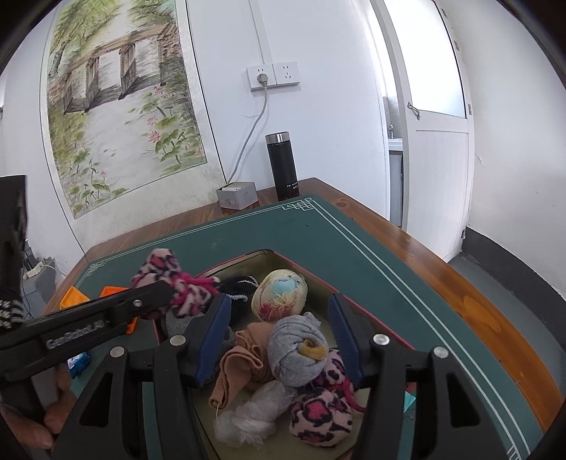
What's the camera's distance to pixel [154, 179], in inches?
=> About 25.9 inches.
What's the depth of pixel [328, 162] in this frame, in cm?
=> About 76.4 centimeters.
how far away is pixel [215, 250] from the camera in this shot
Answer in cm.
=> About 43.3 centimeters.
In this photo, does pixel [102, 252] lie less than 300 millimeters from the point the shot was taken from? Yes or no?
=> No.
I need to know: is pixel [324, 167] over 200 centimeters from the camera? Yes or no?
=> No.
